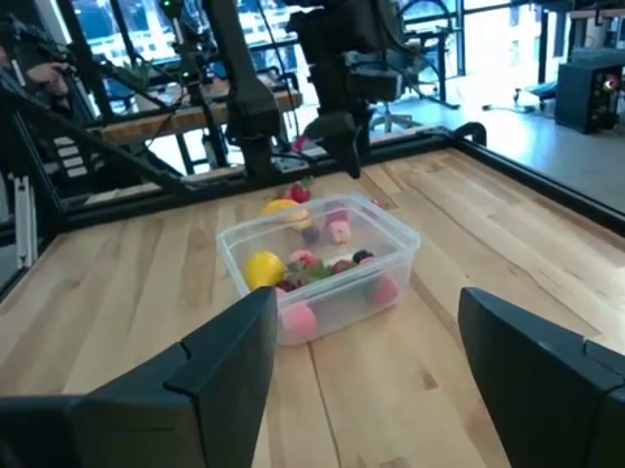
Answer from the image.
Let me check the distance from point (59, 317) to point (369, 388). Answer in centimetres. Format: JSON
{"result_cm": 37.7}
How far back from point (369, 388) is point (59, 317) along the optical axis (centimetres)? Format: JSON
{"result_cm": 17.6}
Seen from the camera, which is farther off, point (29, 138) or point (599, 44)? Format: JSON
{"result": "point (599, 44)"}
How far is point (525, 87) from where the picture was taken (centimetres)? Format: JSON
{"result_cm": 348.7}
Has point (409, 321) got more than 29 centimeters of space between it and the camera? Format: JSON
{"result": true}
Range to point (527, 44) (centimetres)? Format: JSON
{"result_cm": 383.6}
